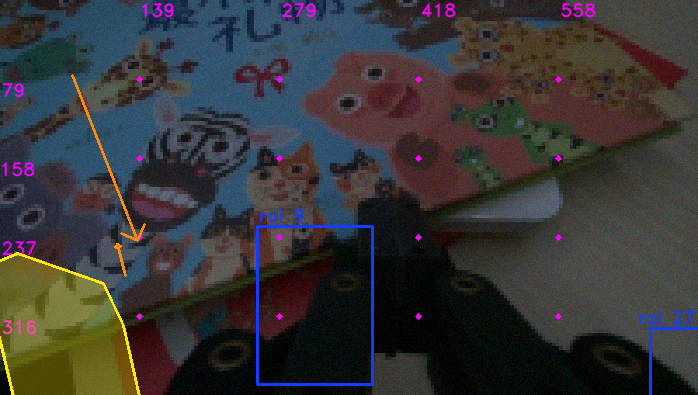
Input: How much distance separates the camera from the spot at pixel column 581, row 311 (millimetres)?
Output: 118 mm
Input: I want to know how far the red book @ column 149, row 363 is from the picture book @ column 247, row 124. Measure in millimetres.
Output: 86 mm
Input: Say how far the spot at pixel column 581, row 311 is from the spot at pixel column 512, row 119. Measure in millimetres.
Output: 68 mm
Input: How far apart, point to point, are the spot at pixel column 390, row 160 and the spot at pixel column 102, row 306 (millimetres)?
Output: 85 mm
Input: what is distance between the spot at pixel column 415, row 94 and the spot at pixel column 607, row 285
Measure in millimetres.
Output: 92 mm
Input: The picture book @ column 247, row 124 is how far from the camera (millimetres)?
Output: 117 mm
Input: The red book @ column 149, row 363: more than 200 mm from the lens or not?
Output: no
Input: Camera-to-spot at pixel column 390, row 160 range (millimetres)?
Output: 102 mm
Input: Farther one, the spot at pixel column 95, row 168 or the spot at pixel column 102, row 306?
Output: the spot at pixel column 95, row 168
